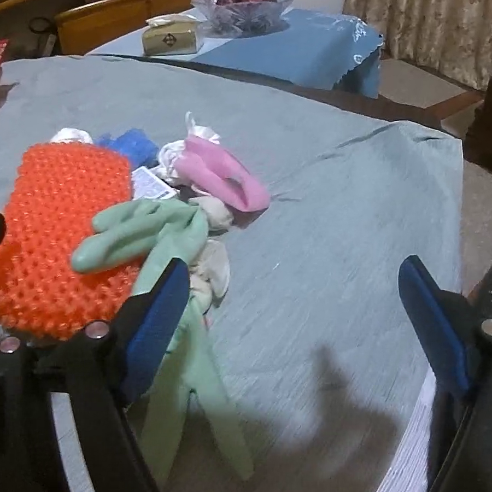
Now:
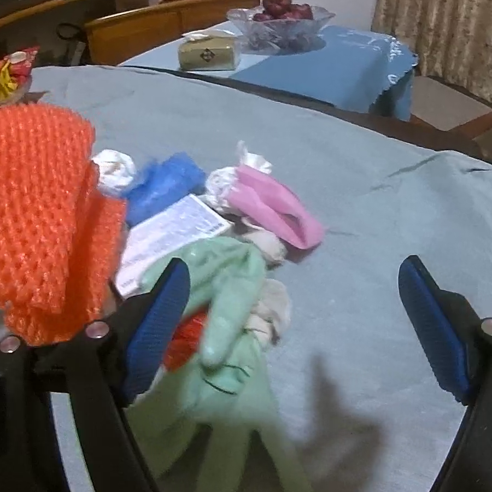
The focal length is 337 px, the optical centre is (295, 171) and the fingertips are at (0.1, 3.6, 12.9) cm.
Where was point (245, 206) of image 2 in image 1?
[191, 173]
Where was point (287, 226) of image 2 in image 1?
[230, 190]
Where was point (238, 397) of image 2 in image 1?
[178, 358]
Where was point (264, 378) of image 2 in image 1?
[205, 338]
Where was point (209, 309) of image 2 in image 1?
[144, 264]
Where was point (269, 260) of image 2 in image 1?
[215, 225]
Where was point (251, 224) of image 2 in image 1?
[197, 190]
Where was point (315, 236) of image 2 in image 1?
[259, 200]
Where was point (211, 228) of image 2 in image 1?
[158, 196]
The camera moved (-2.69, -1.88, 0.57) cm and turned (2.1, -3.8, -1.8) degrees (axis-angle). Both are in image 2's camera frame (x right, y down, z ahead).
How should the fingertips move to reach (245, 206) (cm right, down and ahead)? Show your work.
In image 1: (191, 173)
Lens distortion: too large to triangulate
Depth by eye ≈ 26.8 cm
Right of the camera = (x − centre x) × depth ÷ focal length = (245 − 295) × 26.8 ÷ 337 = -4.0 cm
Down from the camera = (y − centre y) × depth ÷ focal length = (206 − 171) × 26.8 ÷ 337 = 2.8 cm
From the fingertips = (right, down, depth) − fingertips = (-4.0, 2.8, 26.8) − (0.1, 3.6, 12.9) = (-4.1, -0.8, 13.9) cm
Between the fingers? no
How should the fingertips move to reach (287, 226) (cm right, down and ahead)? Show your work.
In image 1: (230, 190)
Lens distortion: small
With the camera's turn undone = (230, 190) rotated by (-2.1, 3.8, 1.8) degrees = (252, 200)
Parallax in x = 252 − 287 = -35 px
Pixels from centre = 252 − 295 = -43 px
Depth = (focal length × move right − pixels from centre × move ahead) ÷ parallax = (337 × (-2.69) − (-43) × 0.57) ÷ (-35) = (-906.53 − (-24.51)) ÷ (-35) = -882.02 ÷ (-35) = 25.2 cm
Right of the camera = (x − centre x) × depth ÷ focal length = (287 − 295) × 25.2 ÷ 337 = -0.6 cm
Down from the camera = (y − centre y) × depth ÷ focal length = (226 − 171) × 25.2 ÷ 337 = 4.1 cm
From the fingertips = (right, down, depth) − fingertips = (-0.6, 4.1, 25.2) − (0.1, 3.6, 12.9) = (-0.7, 0.5, 12.3) cm
Between the fingers? no
